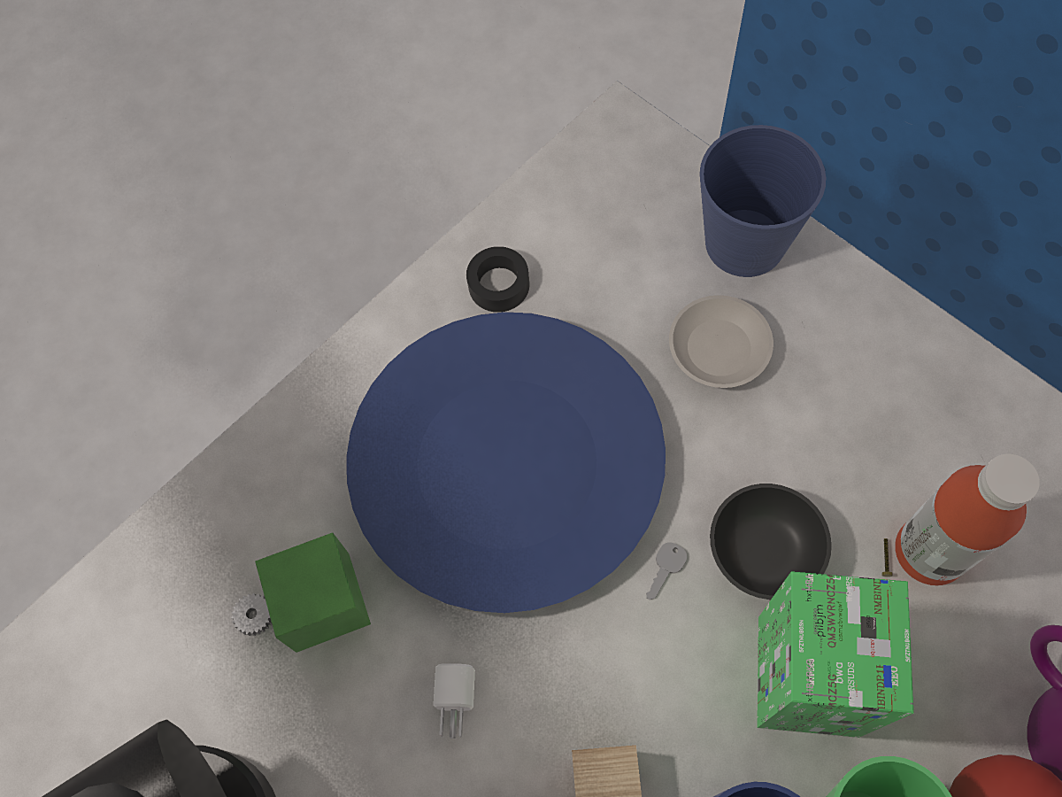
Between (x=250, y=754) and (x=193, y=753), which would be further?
(x=250, y=754)

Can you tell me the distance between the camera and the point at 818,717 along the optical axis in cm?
63.0

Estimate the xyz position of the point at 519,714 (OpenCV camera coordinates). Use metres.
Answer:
(-0.007, 0.213, 0.711)

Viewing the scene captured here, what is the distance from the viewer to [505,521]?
29.97 inches

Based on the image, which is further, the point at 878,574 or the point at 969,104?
the point at 969,104

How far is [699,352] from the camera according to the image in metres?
0.81

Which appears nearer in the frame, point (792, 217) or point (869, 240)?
point (792, 217)

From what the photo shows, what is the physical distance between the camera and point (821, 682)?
1.925ft

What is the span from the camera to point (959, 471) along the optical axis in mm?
649

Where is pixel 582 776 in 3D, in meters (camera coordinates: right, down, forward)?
(0.032, 0.235, 0.655)

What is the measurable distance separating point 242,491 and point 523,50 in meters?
1.48

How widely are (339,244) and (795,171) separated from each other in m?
1.22

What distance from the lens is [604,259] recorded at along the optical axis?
85.0cm

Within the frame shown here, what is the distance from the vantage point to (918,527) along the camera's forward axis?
69.2 centimetres

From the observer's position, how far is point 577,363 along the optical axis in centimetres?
79.9

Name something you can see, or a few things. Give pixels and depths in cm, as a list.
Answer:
- plug (453, 693): 69.2 cm
- bowl (720, 341): 81.1 cm

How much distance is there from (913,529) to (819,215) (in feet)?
1.96

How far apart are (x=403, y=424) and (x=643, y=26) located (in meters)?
1.50
